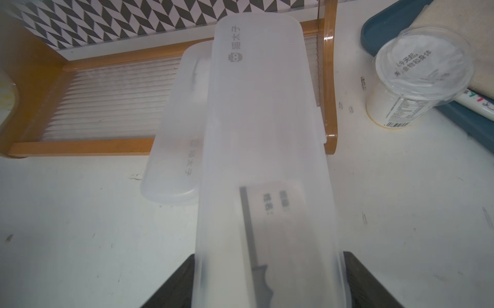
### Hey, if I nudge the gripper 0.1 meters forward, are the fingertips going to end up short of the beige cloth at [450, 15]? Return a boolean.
True

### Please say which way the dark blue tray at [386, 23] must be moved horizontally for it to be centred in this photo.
left

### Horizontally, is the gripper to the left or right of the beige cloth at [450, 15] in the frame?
left

